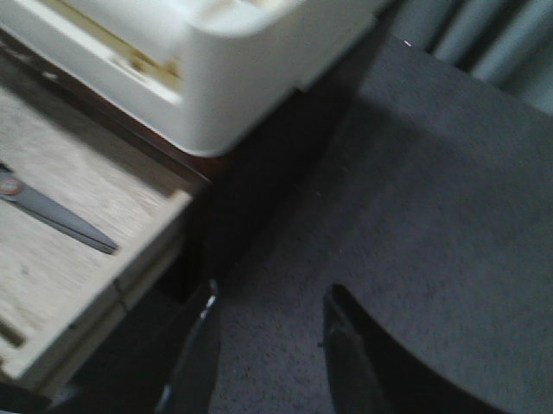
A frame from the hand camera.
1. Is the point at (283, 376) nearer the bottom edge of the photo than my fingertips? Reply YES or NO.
YES.
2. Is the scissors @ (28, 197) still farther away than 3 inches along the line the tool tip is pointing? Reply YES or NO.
YES
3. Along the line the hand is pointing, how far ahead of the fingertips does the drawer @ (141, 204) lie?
14.7 centimetres.
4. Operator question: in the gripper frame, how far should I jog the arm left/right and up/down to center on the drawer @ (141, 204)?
You'd move 8.4 centimetres left and 2.5 centimetres down.
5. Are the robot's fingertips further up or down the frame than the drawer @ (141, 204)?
The robot's fingertips are further down in the frame.
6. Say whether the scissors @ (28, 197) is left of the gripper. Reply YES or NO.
YES
